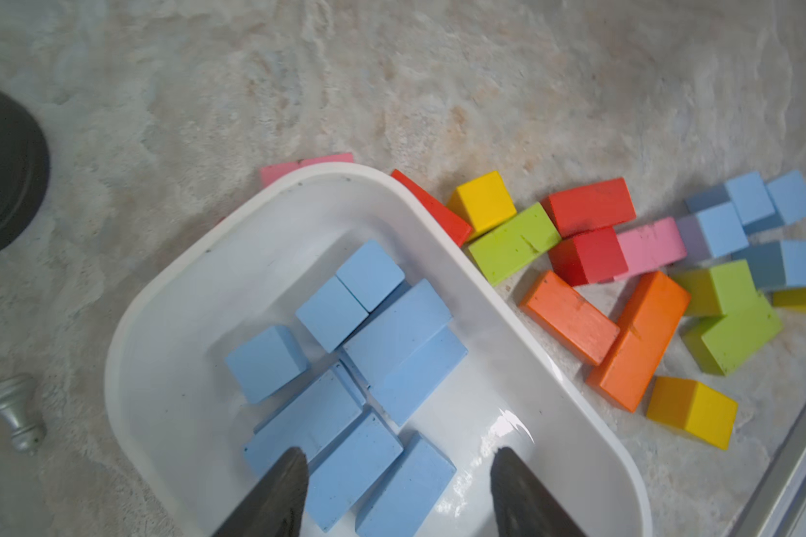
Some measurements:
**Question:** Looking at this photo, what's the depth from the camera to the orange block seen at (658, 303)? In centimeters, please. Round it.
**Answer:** Around 22 centimeters.

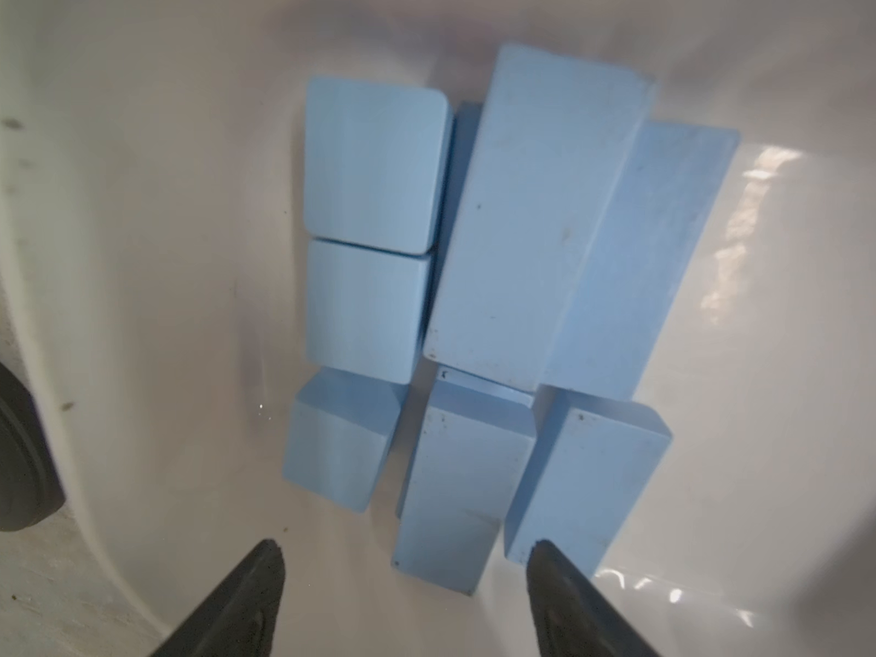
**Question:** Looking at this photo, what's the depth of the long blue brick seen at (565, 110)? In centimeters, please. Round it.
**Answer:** Around 7 centimeters.

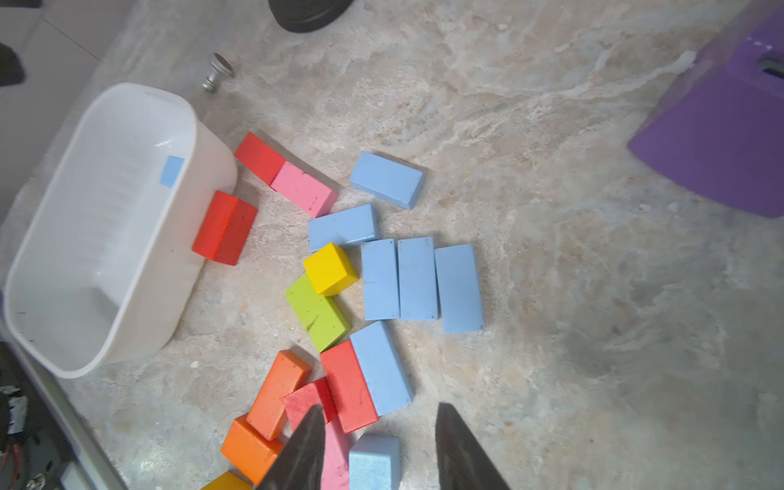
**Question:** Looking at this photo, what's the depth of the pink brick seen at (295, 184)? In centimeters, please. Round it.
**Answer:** Around 26 centimeters.

